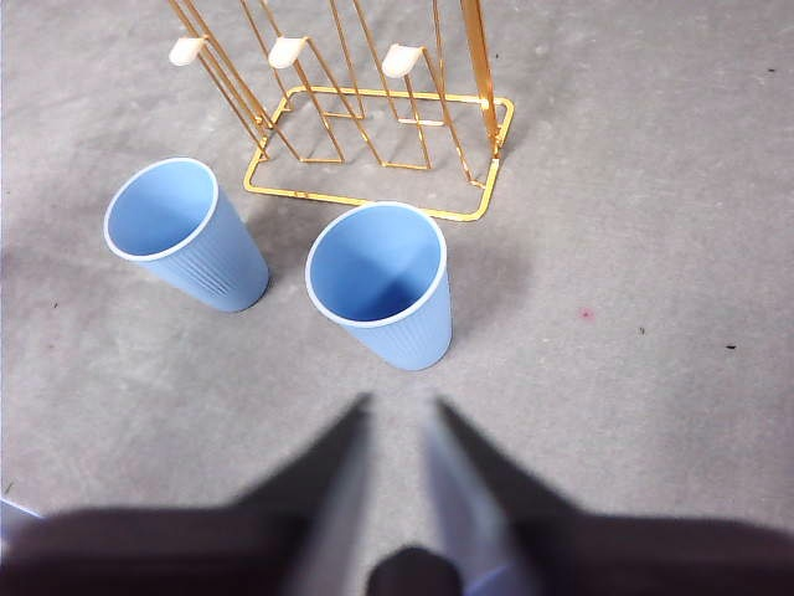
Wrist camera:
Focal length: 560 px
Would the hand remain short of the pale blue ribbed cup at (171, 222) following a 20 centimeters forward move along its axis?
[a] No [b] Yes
b
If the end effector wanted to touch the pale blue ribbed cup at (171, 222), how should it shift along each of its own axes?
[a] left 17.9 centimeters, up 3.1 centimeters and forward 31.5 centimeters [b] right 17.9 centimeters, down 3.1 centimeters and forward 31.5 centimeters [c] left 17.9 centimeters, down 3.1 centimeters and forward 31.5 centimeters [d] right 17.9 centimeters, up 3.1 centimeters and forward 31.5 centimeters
c
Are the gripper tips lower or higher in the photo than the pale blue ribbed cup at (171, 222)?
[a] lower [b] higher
a
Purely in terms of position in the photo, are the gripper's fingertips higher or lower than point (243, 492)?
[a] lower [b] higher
b
